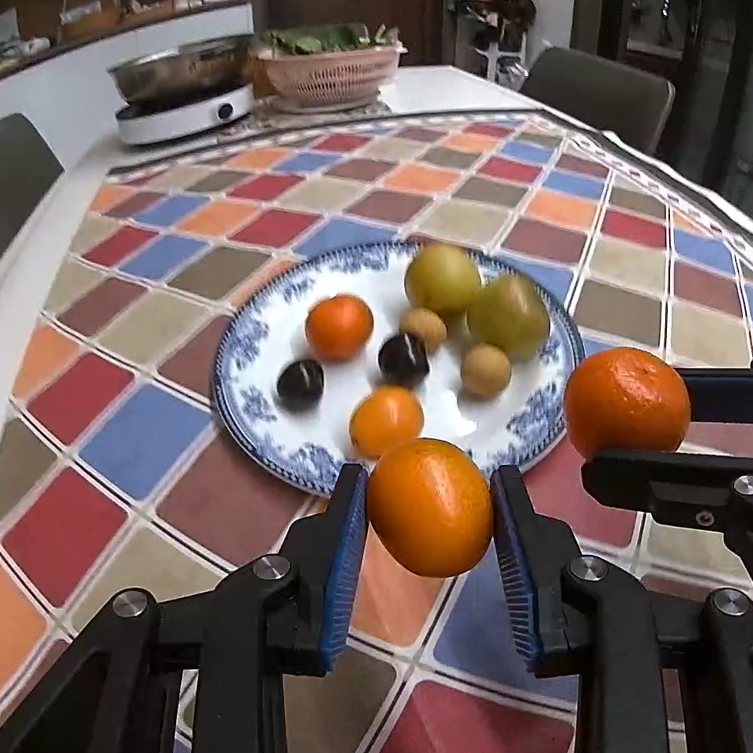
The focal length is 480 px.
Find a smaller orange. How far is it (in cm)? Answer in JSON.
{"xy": [336, 328], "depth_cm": 26.1}
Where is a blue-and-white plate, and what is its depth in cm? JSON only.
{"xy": [514, 426], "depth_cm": 23.8}
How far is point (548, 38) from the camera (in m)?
1.74
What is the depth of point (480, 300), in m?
0.27
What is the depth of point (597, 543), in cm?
20.0
